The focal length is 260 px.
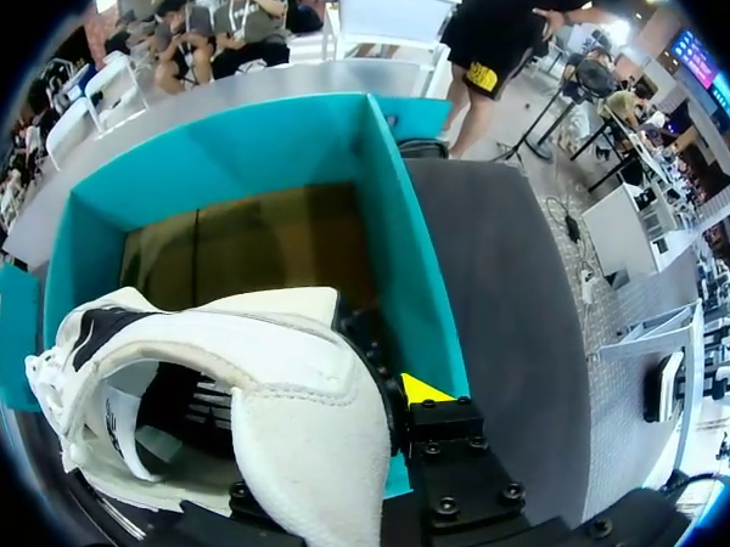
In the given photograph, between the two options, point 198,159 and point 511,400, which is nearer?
point 198,159

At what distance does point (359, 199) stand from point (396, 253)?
12.9 cm

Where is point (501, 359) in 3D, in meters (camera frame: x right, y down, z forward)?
(0.166, 0.104, 0.268)

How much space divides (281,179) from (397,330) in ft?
0.701

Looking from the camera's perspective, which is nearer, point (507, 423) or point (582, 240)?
point (507, 423)

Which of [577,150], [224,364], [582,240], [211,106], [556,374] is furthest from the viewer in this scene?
[577,150]

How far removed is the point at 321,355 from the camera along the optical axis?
75 millimetres

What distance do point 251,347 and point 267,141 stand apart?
226mm

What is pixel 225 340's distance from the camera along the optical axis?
67 mm

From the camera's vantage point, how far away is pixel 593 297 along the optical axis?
123.5 cm

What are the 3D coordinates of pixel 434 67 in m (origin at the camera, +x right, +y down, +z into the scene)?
(0.253, -0.795, 0.718)

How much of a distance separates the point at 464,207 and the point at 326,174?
0.625 feet

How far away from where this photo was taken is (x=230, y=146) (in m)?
0.210

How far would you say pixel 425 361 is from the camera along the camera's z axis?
0.162m

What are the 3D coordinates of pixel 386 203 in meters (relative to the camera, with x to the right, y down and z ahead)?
(0.016, -0.055, 0.197)

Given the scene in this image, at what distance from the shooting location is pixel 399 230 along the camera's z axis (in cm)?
17.8

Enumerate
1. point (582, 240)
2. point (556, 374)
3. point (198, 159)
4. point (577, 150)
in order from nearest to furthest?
point (198, 159) → point (556, 374) → point (582, 240) → point (577, 150)

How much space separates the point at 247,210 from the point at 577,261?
6.193 ft

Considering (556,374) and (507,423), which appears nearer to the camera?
(507,423)

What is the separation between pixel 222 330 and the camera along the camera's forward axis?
0.069 m

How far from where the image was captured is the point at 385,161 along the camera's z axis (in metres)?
0.181

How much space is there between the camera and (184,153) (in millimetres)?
192

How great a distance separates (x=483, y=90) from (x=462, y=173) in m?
0.757
